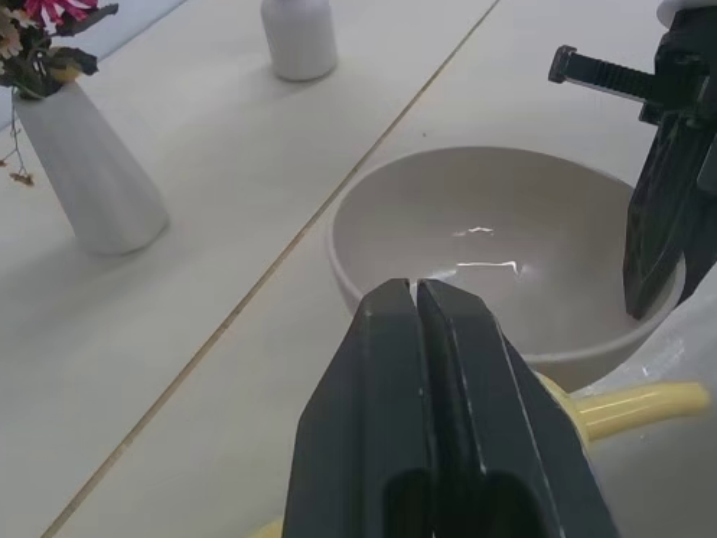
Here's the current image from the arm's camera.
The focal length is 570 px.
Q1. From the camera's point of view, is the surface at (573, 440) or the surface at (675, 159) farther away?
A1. the surface at (675, 159)

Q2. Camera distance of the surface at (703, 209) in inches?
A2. roughly 7.5 inches

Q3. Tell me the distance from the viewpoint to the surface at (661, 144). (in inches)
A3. roughly 7.8 inches

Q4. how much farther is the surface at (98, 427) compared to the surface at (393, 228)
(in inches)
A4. roughly 3.3 inches

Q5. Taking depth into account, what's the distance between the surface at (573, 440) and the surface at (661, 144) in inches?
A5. roughly 6.8 inches

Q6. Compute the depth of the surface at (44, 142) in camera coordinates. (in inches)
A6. roughly 13.9 inches

